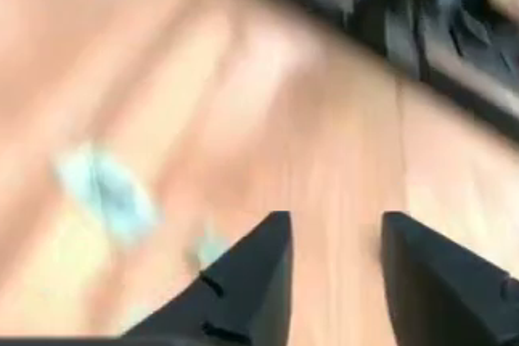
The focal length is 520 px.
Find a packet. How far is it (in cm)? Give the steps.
Location: (106, 192)
Edge pixels: (68, 153), (148, 232)
Size in pixels = sqrt((148 - 68)^2 + (232 - 153)^2) = 112 px
Physical size ≈ 6.3 cm
Distance = focal length * physical size / size in pixels = 520 * 6.3 / 112 = 29.2 cm
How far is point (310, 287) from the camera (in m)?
0.316
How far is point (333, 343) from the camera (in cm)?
29.5
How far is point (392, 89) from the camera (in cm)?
60.4
